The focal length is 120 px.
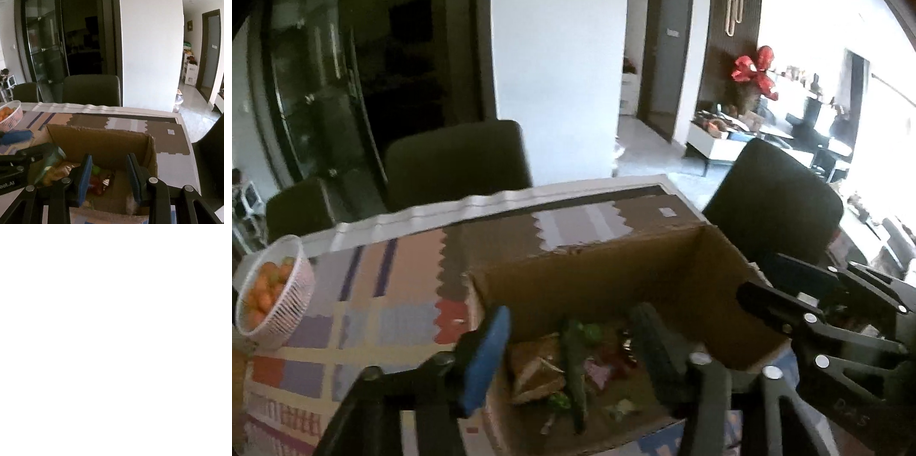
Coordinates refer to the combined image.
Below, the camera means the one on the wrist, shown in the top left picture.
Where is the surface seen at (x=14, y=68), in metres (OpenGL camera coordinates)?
(-1.639, 0.789, -1.512)

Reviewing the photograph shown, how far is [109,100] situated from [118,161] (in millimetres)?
463

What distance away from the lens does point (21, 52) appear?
1362 mm

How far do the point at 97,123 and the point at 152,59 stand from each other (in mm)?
949

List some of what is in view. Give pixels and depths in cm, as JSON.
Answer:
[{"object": "open cardboard box", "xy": [99, 134], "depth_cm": 23.5}]

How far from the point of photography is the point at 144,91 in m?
1.307

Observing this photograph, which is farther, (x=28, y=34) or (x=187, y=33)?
(x=187, y=33)

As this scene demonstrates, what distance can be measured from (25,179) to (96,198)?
22.6 centimetres

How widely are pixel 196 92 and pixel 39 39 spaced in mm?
3384

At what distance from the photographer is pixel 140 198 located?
0.056 meters

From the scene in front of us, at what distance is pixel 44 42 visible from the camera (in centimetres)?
133.5

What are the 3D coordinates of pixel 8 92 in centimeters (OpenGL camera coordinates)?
(-183.1, 39.6, -160.0)

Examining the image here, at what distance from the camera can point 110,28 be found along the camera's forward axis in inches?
43.91

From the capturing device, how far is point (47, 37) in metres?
1.283

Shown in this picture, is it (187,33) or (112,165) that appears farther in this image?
(187,33)

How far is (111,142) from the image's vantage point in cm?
24.0

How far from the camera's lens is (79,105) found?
2.042 feet

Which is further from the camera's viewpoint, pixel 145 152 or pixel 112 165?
pixel 112 165
